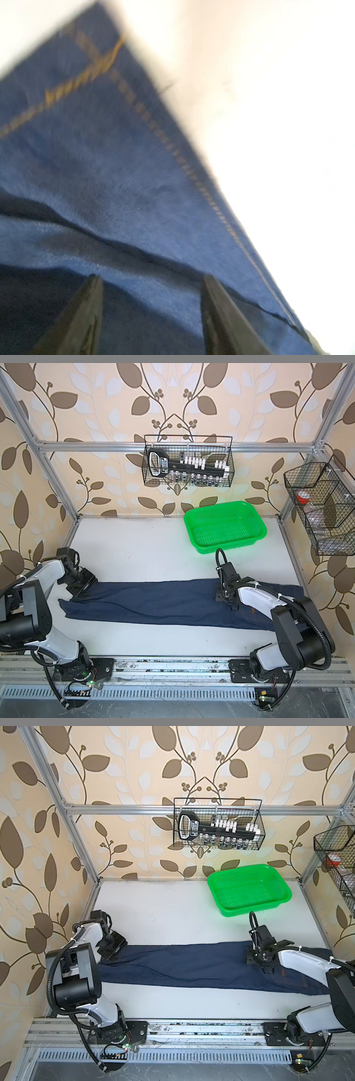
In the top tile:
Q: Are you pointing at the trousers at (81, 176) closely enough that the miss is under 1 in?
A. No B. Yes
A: A
